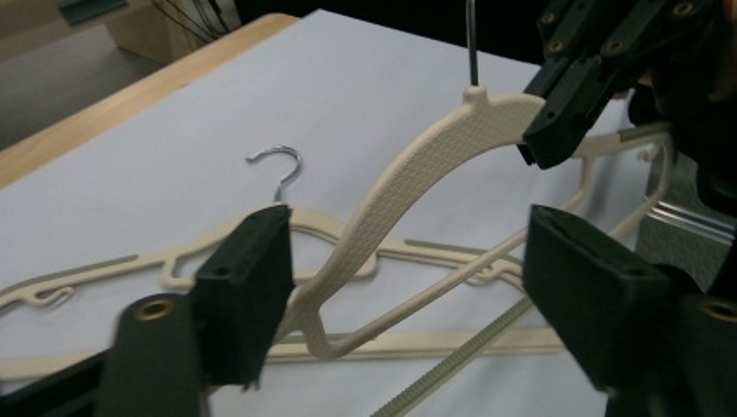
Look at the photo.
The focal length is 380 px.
How much distance separates the camera from the point at (492, 136)? Answer in a sentence. Answer: Relative to the camera, the point at (492, 136) sits at a depth of 138 millimeters.
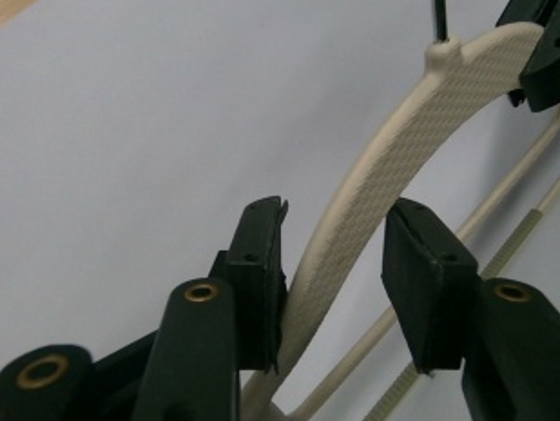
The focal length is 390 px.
How much distance separates the camera from the point at (274, 135)? Answer in a sentence. Answer: Relative to the camera, the point at (274, 135) sits at a depth of 262 millimeters.
